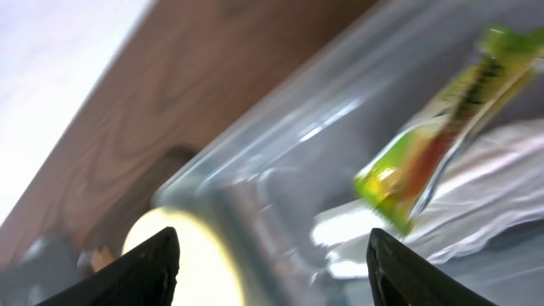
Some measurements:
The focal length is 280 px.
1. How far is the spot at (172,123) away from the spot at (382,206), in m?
0.246 m
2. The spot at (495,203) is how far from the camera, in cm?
16.2 cm
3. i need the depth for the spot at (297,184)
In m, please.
0.246 m
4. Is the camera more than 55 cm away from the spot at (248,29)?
no
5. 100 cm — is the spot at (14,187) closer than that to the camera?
yes
